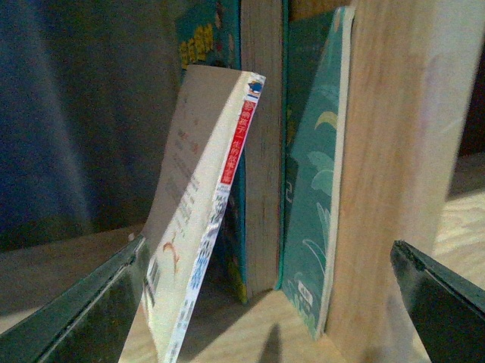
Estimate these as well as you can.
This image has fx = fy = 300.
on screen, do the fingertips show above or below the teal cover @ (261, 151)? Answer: Below.
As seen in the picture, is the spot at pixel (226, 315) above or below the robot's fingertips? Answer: Below.
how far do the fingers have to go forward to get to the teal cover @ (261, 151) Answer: 12 centimetres.
